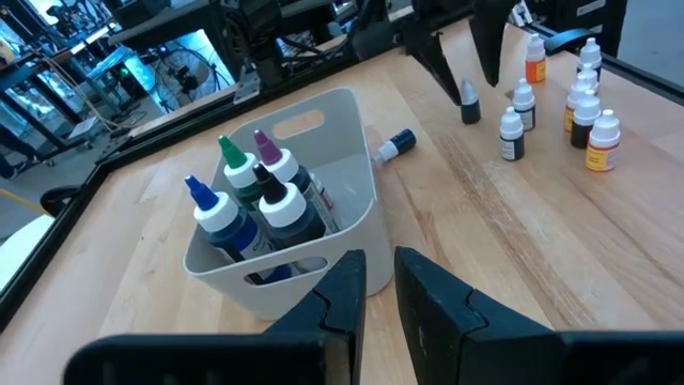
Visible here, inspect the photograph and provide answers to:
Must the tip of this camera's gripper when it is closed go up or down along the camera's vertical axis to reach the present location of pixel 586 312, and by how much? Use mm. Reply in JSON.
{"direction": "down", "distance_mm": 49}

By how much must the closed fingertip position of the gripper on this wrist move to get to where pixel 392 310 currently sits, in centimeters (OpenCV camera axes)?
(2.4, 6.2, 13.5)

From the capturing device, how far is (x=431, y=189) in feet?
1.032

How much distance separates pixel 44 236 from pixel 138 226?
16.9cm

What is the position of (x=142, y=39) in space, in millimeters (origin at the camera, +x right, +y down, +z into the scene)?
(-580, -450, 984)

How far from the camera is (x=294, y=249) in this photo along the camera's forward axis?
0.667ft

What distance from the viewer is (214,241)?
233 millimetres

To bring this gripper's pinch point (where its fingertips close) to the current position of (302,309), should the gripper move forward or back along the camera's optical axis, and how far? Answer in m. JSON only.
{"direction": "back", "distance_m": 0.043}

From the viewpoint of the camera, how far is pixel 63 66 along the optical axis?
3.395m

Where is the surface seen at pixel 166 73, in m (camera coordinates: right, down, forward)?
(-1.636, -1.124, 3.149)

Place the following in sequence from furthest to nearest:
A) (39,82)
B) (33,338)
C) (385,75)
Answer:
(39,82) → (385,75) → (33,338)

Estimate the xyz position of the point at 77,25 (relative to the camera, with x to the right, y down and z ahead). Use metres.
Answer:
(-2.767, -1.768, 3.546)

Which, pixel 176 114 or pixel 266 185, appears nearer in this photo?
pixel 266 185

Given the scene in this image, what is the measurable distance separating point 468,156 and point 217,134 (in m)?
0.426

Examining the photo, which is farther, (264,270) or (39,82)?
(39,82)

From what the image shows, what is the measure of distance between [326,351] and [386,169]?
328 mm

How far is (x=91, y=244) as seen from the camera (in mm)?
472

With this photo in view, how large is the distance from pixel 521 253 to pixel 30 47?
15.313 feet

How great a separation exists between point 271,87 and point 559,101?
433 mm

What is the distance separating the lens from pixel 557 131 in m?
0.310

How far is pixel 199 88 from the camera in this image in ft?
10.007

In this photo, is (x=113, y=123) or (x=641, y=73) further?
(x=113, y=123)

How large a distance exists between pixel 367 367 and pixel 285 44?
0.577m

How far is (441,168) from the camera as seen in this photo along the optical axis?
1.082 ft

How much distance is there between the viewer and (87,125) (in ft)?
11.607

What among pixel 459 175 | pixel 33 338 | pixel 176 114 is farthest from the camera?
pixel 176 114

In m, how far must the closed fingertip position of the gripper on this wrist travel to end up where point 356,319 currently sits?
0.045
